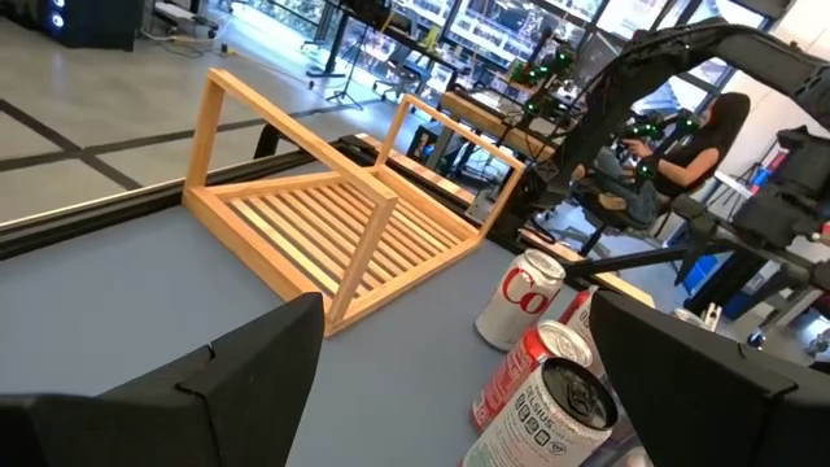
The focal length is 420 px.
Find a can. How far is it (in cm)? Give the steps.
Pixel: (528, 287)
Endpoints: (489, 343), (549, 257)
Size in the image = √((549 - 489)² + (343 - 257)²) = 105 px
True size ≈ 12.6 cm
Distance from the camera = focal length · true size / size in the image = 420 · 12.6 / 105 = 50.4 cm
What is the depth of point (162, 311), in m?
0.36
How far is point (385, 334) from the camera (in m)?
0.45
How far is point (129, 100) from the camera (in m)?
2.31
